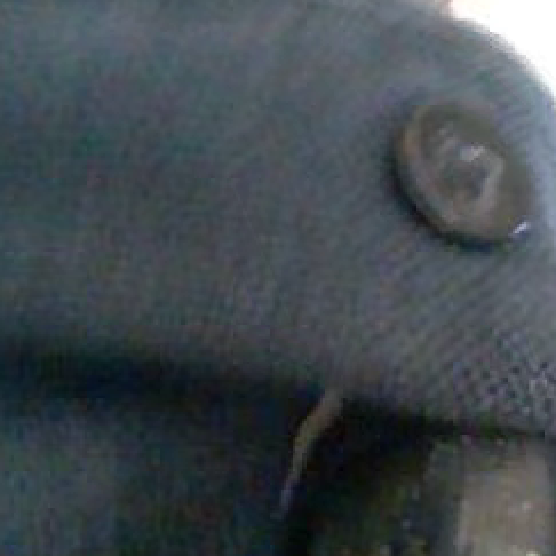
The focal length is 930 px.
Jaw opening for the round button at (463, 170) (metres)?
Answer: 0.011m wide.
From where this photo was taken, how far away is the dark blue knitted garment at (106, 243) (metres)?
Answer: About 0.063m from the camera.
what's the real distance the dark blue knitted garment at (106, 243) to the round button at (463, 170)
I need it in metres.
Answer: About 0.025m.
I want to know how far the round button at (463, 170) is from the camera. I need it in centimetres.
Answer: About 6.4cm.
